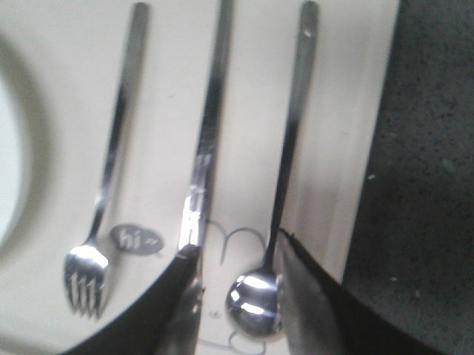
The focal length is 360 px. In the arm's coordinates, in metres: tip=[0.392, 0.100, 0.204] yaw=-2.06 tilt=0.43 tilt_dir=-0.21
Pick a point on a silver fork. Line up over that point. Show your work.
Silver fork: pixel (86, 262)
Where the gripper would land: (261, 234)
Offset right in the picture ≈ -0.094 m
Offset up in the picture ≈ -0.013 m
Picture right, in the arm's axes = (cos(yaw), sin(yaw)) = (cos(-2.06), sin(-2.06)) = (-0.470, -0.883)
Picture up, in the arm's axes = (-sin(yaw), cos(yaw)) = (0.883, -0.470)
Move = offset right · picture right + offset up · picture up = -0.094 · (-0.470, -0.883) + (-0.013) · (0.883, -0.470) = (0.033, 0.089) m
Goal = tip + move = (0.392, 0.100) + (0.033, 0.089) = (0.425, 0.189) m
Length of the move = √(0.033² + 0.089²) = 0.095 m
Already lined up (within 0.02 m)? 0.095 ≥ 0.02, so no
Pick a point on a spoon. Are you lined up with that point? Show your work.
Spoon: pixel (250, 301)
Where the gripper would land: (261, 234)
Offset right in the picture ≈ -0.007 m
Offset up in the picture ≈ -0.036 m
Picture right, in the arm's axes = (cos(yaw), sin(yaw)) = (cos(-2.06), sin(-2.06)) = (-0.470, -0.883)
Picture up, in the arm's axes = (-sin(yaw), cos(yaw)) = (0.883, -0.470)
Move = offset right · picture right + offset up · picture up = -0.007 · (-0.470, -0.883) + (-0.036) · (0.883, -0.470) = (-0.028, 0.023) m
Goal = tip + move = (0.392, 0.100) + (-0.028, 0.023) = (0.364, 0.123) m
Length of the move = √((-0.028)² + 0.023²) = 0.036 m
Lined up (within 0.02 m)? 0.036 ≥ 0.02, so no
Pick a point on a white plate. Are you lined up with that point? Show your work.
White plate: pixel (68, 42)
Where the gripper would land: (261, 234)
Offset right in the picture ≈ -0.105 m
Offset up in the picture ≈ 0.110 m
Picture right, in the arm's axes = (cos(yaw), sin(yaw)) = (cos(-2.06), sin(-2.06)) = (-0.470, -0.883)
Picture up, in the arm's axes = (-sin(yaw), cos(yaw)) = (0.883, -0.470)
Move = offset right · picture right + offset up · picture up = -0.105 · (-0.470, -0.883) + 0.110 · (0.883, -0.470) = (0.146, 0.041) m
Goal = tip + move = (0.392, 0.100) + (0.146, 0.041) = (0.538, 0.141) m
Length of the move = √(0.146² + 0.041²) = 0.152 m
Lined up (within 0.02 m)? 0.152 ≥ 0.02, so no
